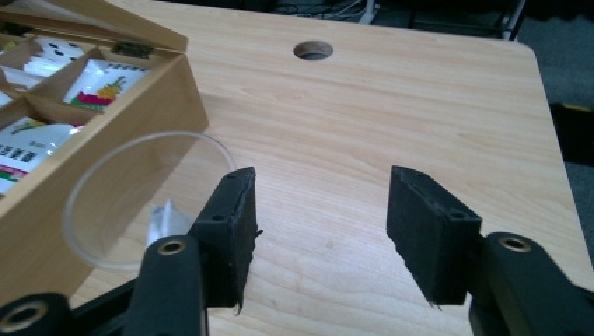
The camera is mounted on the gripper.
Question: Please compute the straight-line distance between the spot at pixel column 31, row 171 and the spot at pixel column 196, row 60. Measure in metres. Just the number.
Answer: 0.25

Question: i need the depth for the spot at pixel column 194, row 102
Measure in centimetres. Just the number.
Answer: 26

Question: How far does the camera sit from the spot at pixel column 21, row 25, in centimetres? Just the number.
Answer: 27

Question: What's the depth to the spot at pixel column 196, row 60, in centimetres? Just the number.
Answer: 37

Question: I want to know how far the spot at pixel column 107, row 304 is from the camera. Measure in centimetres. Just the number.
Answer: 6

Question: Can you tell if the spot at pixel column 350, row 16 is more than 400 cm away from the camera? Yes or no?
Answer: No.

